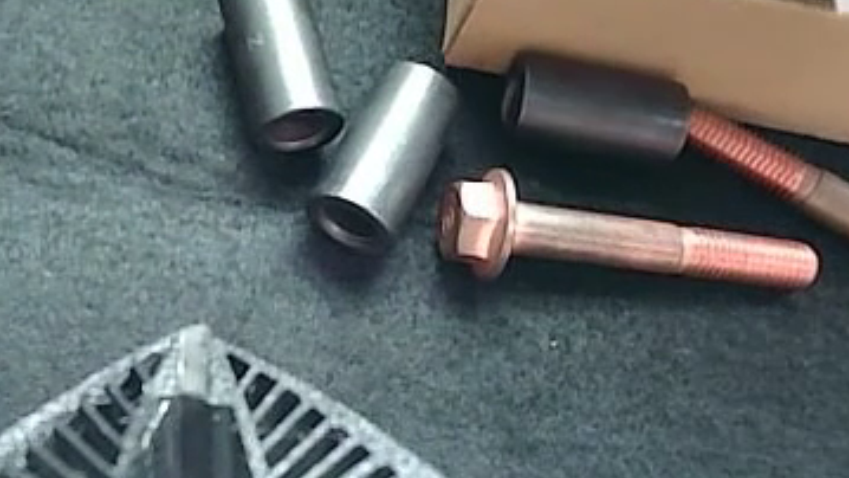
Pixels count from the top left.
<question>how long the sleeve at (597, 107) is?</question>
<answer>3.4 cm.</answer>
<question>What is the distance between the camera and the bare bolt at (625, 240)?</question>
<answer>18.9 cm.</answer>
